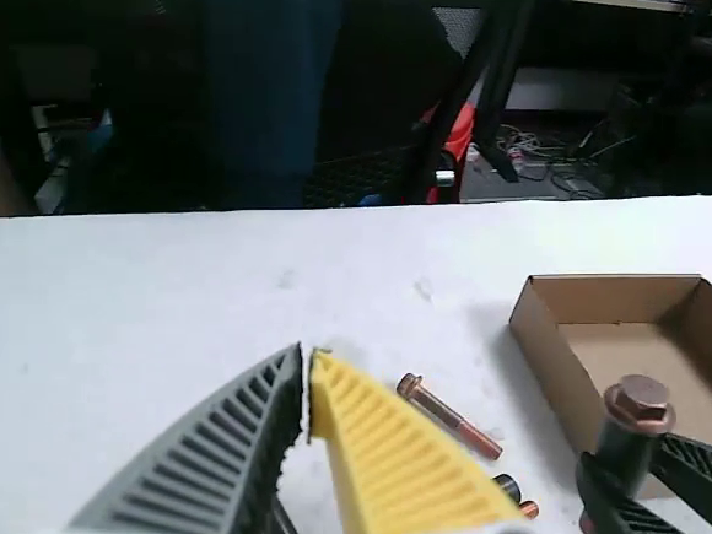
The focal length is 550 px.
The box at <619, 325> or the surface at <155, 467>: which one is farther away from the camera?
box at <619, 325>
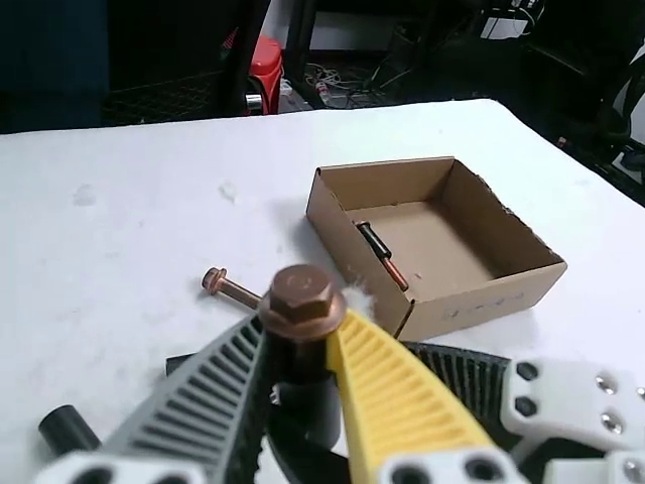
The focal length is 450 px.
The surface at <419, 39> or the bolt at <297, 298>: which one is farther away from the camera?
surface at <419, 39>
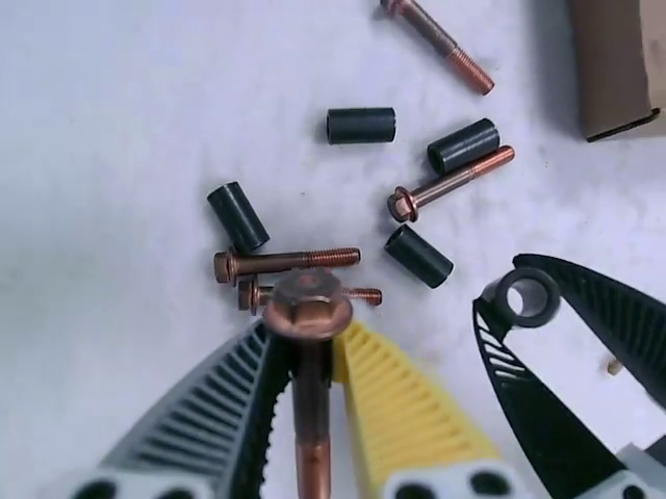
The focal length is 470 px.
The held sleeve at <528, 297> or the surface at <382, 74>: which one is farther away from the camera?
surface at <382, 74>
